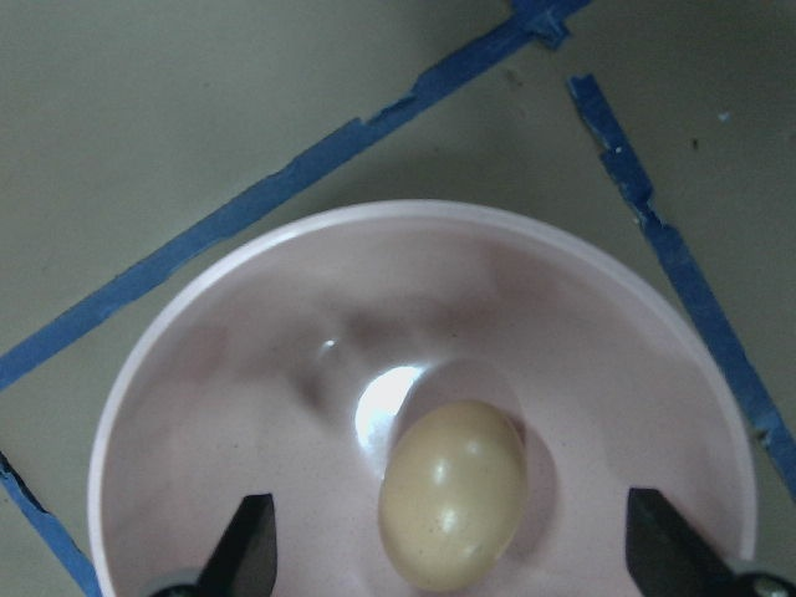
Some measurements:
in my own camera frame should I move up or down so I'm pointing straight at the pink bowl at column 249, row 372
up

Lateral offset, tool tip to the pink bowl at column 249, row 372?
left 5.8 centimetres

How far are the pincers' tips from the egg at column 452, row 490?
roughly 0.6 centimetres

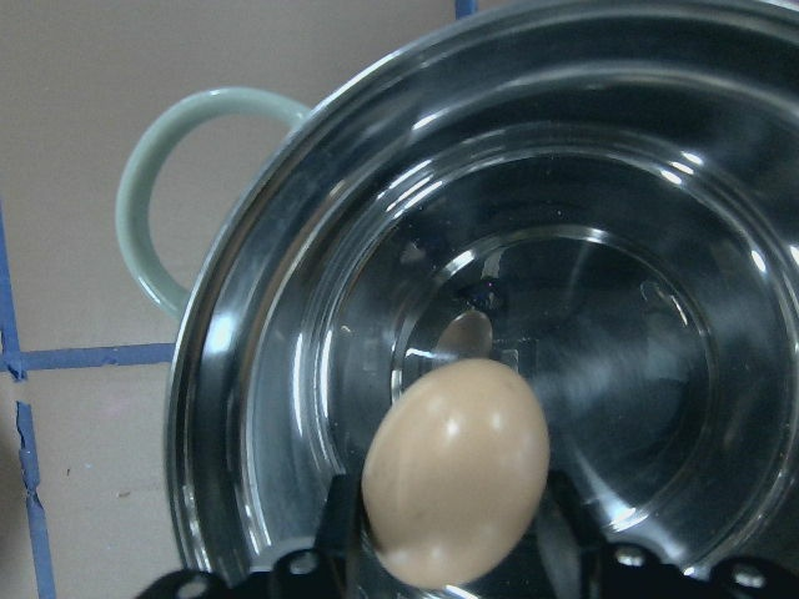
in my own camera frame should I move up or down so I'm pointing straight at the tan egg at column 455, row 476
up

